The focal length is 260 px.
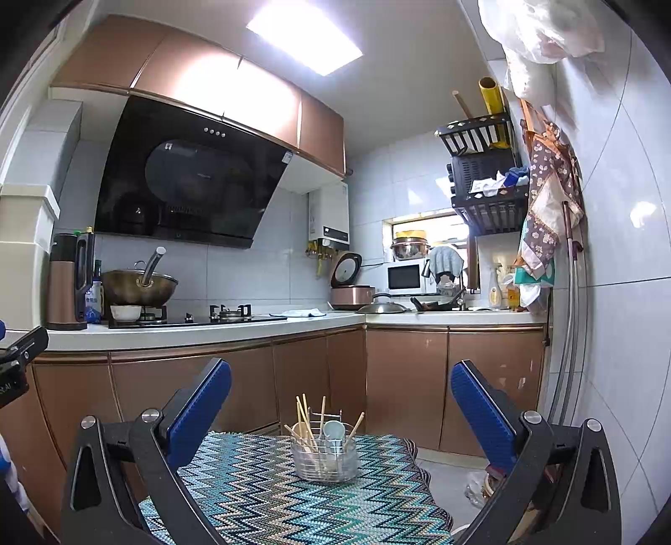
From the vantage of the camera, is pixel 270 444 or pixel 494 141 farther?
pixel 494 141

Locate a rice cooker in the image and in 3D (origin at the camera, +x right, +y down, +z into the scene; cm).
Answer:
[350,289], at (6.3, 2.1, 176.8)

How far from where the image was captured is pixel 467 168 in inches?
43.65

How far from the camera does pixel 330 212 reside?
1.83 metres

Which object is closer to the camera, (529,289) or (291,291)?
(529,289)

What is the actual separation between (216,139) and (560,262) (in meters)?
1.42

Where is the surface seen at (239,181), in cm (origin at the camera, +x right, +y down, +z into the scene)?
(-48.0, -49.0, 108.3)

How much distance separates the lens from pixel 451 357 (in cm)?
106.8

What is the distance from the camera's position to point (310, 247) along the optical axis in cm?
182.0

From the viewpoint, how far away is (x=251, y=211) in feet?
4.12

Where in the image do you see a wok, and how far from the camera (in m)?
(141, 286), 0.646 m

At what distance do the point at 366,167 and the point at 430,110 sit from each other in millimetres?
775

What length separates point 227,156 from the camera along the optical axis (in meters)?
0.97

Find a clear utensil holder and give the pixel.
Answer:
[326,456]

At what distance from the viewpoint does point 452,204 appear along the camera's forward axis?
1060mm

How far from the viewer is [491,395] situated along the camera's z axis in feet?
0.28

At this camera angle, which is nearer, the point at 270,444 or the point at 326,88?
the point at 270,444

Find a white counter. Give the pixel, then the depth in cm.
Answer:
(210, 329), 69.3 cm

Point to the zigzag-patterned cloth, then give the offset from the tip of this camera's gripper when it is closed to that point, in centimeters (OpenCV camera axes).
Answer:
[260,495], offset (-17.5, 41.3, 27.1)

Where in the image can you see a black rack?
(487, 180)

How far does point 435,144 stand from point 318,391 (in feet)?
6.13

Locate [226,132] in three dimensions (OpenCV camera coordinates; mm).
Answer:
(-504, -671, 905)

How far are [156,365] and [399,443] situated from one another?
0.71 meters
